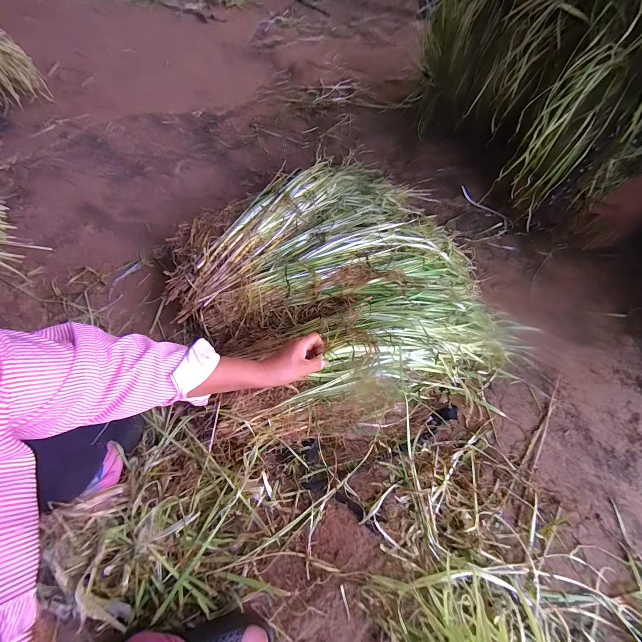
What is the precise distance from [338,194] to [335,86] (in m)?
0.769

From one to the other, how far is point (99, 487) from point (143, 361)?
11.77 inches

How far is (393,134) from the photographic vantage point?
105.6cm

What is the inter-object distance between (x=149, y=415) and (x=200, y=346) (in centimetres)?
32.3

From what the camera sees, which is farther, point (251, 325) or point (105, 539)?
point (251, 325)

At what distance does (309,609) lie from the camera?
470 millimetres

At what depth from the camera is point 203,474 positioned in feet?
1.811

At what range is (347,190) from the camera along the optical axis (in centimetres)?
78.1

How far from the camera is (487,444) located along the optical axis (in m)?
0.589

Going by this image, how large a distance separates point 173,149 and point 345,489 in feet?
4.037

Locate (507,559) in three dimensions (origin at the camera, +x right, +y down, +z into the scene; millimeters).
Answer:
(327, 417, 500)

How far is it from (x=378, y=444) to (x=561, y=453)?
0.375 metres

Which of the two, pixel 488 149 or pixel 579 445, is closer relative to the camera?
pixel 579 445

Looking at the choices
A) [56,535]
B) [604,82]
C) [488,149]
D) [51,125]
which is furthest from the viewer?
[51,125]

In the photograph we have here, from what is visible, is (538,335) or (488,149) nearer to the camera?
(538,335)

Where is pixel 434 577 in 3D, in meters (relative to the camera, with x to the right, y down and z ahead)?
(0.190, 0.430, 0.479)

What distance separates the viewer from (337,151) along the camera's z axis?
1.023 m

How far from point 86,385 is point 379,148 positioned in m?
1.092

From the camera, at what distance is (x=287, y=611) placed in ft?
1.547

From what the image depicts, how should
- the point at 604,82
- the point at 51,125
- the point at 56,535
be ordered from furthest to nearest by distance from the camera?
the point at 51,125 → the point at 604,82 → the point at 56,535

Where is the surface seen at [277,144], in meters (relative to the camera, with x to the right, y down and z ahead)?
(-0.159, -0.640, 1.035)

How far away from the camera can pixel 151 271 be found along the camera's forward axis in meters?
0.804

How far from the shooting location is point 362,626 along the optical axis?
46.7cm
